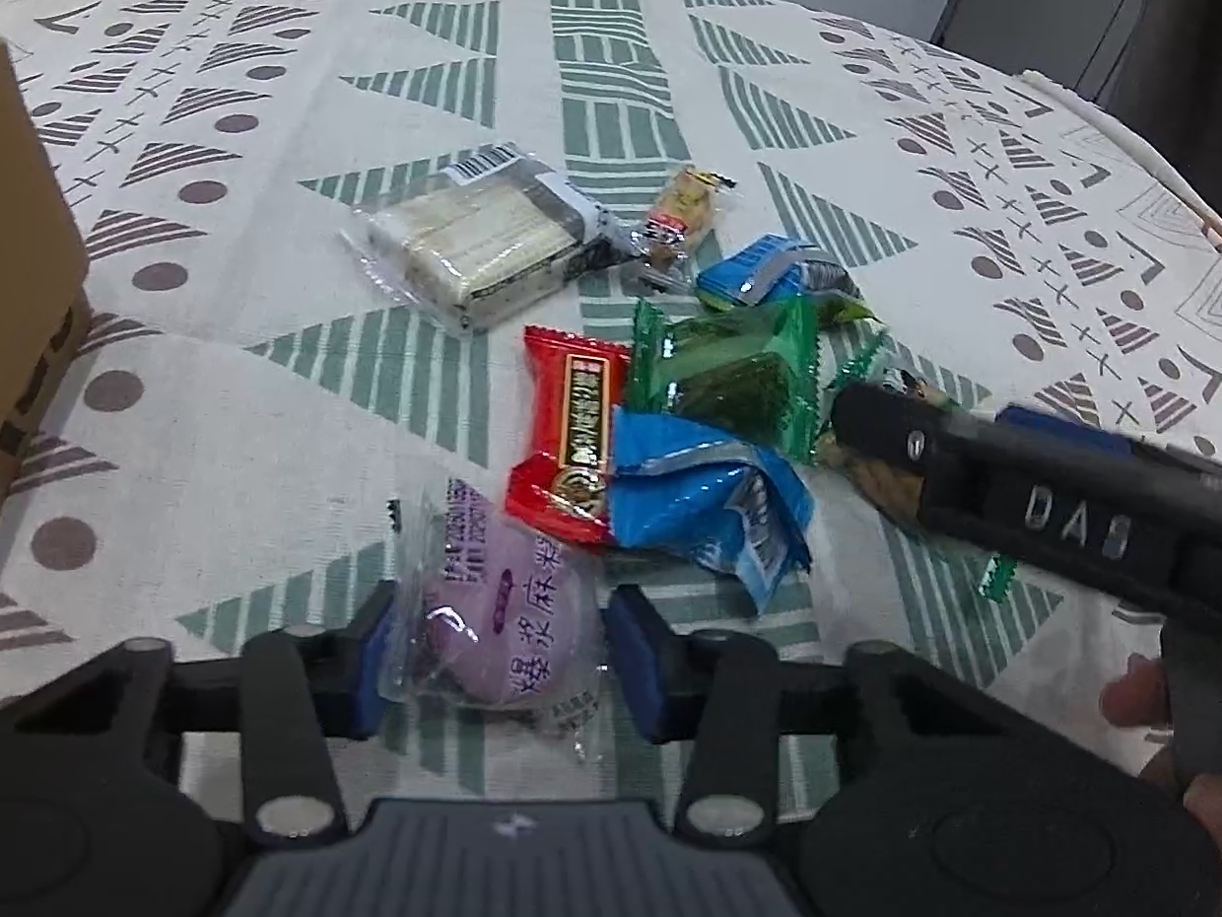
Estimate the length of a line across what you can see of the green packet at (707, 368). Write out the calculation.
Actual size ≈ 5.2 cm
Endpoints: (630, 360), (817, 380)
Apparent size = √((817 − 630)² + (380 − 360)²) = 188 px
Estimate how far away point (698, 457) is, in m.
0.171
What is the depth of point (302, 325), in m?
0.211
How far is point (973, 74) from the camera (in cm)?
42.0
